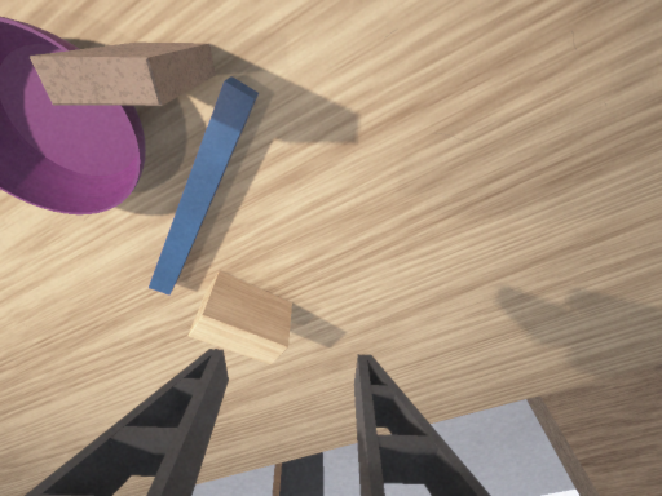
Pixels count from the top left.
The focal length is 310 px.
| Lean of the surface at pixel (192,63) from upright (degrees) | 0° |
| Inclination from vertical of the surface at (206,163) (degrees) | 90° |
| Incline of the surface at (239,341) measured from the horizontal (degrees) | 0° |
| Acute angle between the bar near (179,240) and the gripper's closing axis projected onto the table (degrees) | 61° |
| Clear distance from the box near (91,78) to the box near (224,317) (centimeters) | 15.5cm |
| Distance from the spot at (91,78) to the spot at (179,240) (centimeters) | 13.7cm |
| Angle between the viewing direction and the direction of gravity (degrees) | 37° |
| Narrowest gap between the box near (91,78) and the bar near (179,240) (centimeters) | 0.8cm |
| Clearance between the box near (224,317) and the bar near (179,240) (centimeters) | 2.6cm |
